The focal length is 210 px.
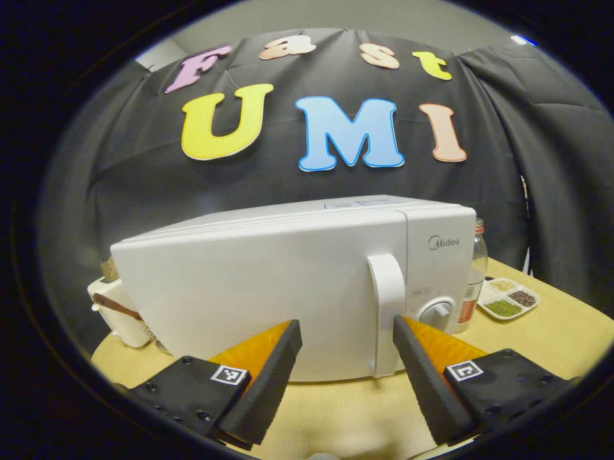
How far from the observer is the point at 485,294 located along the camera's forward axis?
0.326 metres

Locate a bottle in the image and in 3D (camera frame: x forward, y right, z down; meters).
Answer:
(477,268), at (0.228, 0.258, 0.069)

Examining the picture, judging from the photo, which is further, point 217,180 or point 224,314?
point 217,180

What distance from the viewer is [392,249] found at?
0.158 meters

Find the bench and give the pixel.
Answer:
(549, 332)

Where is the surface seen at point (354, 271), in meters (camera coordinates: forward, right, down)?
(0.163, 0.039, 0.040)

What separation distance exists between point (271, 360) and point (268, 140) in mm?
673

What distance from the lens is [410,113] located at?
61.1 centimetres

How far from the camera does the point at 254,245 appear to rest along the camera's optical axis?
16.1cm

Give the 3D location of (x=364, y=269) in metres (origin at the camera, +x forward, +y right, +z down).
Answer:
(0.162, 0.047, 0.038)

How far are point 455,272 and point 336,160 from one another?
0.568m

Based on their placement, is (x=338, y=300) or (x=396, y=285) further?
(x=338, y=300)

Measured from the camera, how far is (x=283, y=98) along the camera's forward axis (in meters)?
0.593

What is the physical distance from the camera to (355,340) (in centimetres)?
18.1

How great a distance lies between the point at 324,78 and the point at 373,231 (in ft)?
2.627

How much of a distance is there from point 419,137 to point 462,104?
1.412ft

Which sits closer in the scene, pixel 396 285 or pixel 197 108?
pixel 396 285

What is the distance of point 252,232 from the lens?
0.161 m

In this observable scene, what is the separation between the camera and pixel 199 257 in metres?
0.166
